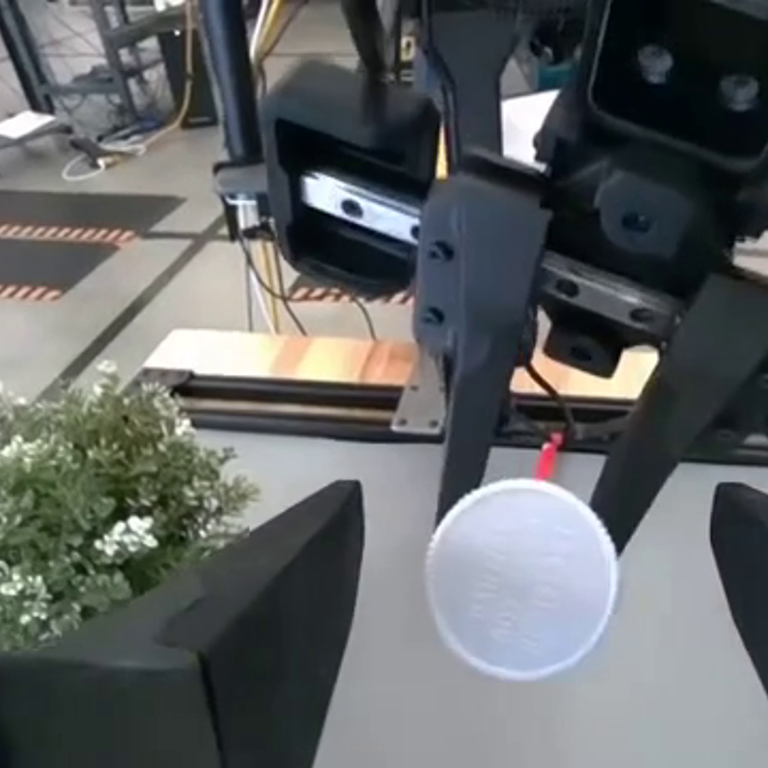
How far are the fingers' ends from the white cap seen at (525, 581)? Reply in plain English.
The gap from the gripper tips to the white cap seen at (525, 581) is around 17 millimeters.
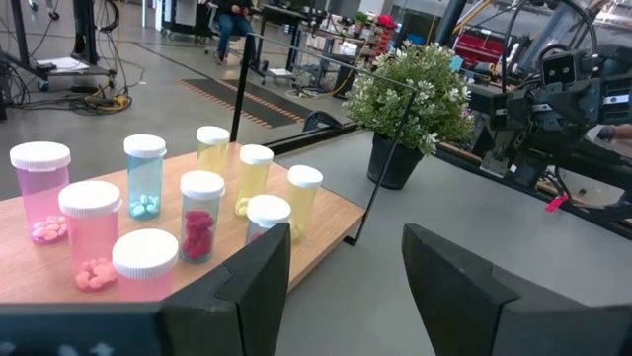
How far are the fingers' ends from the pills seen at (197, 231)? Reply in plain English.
The gap from the gripper tips to the pills seen at (197, 231) is around 141 millimeters.
